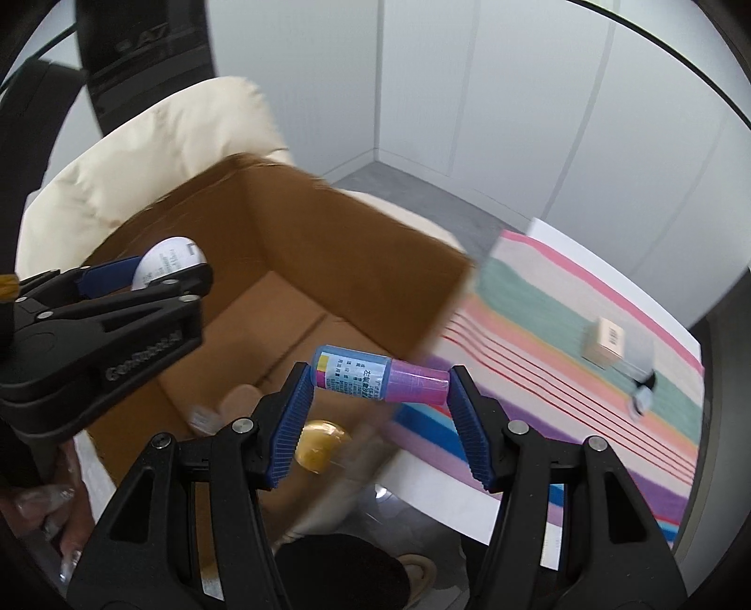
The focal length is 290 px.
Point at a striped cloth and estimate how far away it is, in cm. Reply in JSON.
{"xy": [563, 338], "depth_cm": 35.7}
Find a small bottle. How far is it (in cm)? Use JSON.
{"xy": [381, 378], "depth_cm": 11.4}
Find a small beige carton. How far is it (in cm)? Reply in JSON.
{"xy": [606, 340], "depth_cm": 30.6}
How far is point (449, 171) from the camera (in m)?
1.24
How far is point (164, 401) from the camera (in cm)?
30.9
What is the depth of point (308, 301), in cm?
42.1
